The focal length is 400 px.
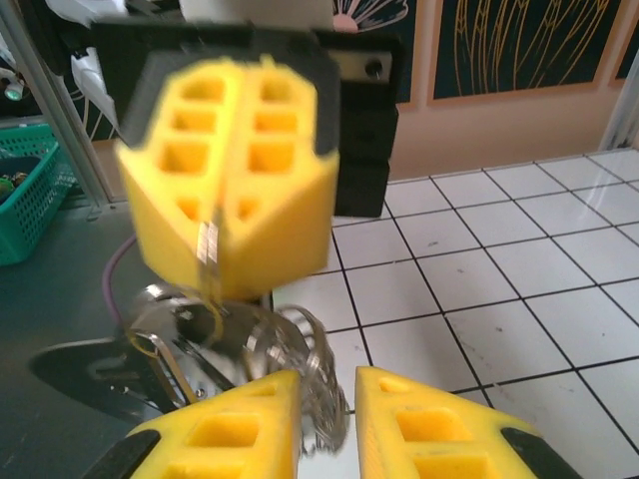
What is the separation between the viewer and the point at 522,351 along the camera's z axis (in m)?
0.418

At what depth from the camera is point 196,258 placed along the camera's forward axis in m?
0.076

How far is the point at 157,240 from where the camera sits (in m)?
0.088

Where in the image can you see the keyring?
(301, 351)

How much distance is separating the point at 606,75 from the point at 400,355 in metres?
0.690

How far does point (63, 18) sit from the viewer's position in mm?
342

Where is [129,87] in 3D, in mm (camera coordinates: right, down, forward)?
(-63, -52, 130)

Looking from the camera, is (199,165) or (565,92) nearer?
(199,165)

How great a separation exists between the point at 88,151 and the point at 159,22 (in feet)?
2.120

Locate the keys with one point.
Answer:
(172, 370)

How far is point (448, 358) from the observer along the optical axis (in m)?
0.418

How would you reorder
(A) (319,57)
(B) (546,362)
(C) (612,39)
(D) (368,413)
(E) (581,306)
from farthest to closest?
(C) (612,39) > (E) (581,306) > (B) (546,362) > (A) (319,57) > (D) (368,413)

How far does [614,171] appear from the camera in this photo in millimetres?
682

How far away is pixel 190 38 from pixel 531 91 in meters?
0.771

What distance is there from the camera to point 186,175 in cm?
9.4

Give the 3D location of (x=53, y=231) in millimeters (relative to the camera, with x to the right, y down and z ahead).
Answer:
(-448, -21, 659)

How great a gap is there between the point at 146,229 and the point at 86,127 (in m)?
0.680

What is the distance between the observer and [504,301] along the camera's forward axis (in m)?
0.473

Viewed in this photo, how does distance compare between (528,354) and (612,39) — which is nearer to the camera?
(528,354)
